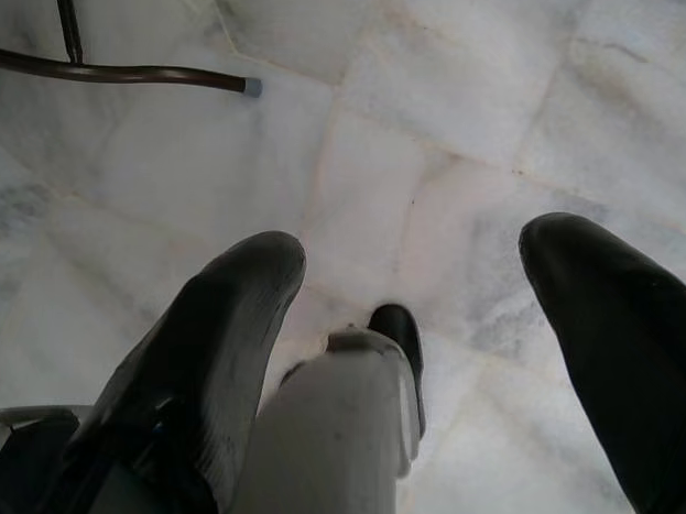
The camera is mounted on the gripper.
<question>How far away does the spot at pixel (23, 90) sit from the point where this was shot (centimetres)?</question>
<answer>73.8 centimetres.</answer>
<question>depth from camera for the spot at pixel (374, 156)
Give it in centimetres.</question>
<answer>63.3 centimetres.</answer>
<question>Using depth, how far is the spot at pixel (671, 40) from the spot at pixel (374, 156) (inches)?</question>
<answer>16.8 inches.</answer>
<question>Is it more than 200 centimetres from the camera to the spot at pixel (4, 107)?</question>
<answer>No.</answer>
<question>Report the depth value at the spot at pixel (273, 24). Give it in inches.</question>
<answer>25.4 inches.</answer>
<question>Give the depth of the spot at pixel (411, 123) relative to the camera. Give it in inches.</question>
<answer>24.7 inches.</answer>
